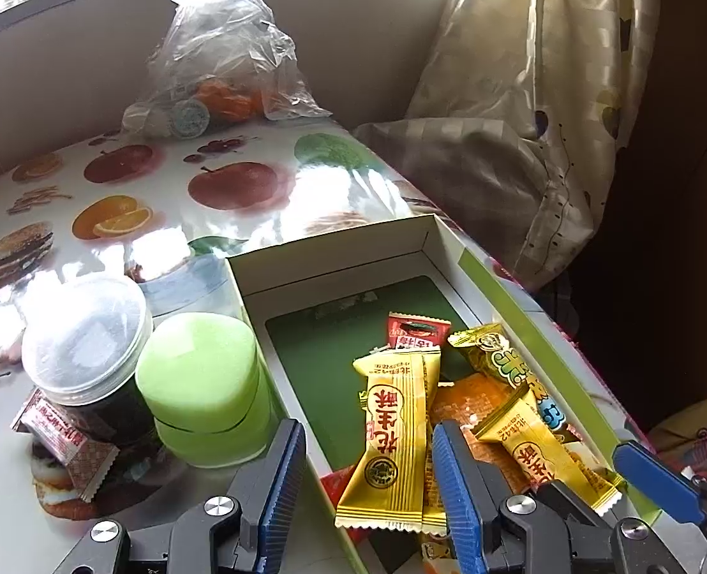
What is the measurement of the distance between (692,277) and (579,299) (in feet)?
0.941

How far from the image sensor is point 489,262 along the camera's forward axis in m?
0.304

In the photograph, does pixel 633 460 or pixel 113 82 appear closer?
pixel 633 460

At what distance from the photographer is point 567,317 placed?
72.6 centimetres

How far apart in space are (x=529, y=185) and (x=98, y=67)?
0.652m

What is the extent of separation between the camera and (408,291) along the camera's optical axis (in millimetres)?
263

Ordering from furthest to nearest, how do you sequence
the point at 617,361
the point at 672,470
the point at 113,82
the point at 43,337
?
the point at 617,361 > the point at 113,82 > the point at 43,337 > the point at 672,470

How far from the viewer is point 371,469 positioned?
0.125m

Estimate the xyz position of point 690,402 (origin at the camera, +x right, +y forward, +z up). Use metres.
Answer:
(0.748, 0.604, -0.231)

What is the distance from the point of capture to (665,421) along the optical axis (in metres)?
0.637

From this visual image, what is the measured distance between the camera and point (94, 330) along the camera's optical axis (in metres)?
0.147

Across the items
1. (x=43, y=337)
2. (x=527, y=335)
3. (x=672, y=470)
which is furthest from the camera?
(x=527, y=335)

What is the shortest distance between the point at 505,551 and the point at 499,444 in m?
0.131

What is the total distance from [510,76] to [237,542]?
0.715 m

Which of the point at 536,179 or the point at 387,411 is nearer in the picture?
the point at 387,411

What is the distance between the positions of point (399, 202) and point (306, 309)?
151 millimetres

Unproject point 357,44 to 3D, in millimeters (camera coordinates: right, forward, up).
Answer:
(4, 557, 399)

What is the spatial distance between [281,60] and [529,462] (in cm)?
40.4

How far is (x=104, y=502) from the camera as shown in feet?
0.475

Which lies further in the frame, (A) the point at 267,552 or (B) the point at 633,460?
(B) the point at 633,460

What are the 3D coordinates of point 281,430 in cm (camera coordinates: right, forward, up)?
(-2.1, 10.8, -4.2)

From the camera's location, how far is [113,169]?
0.350 m

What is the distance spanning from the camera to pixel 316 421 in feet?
0.629
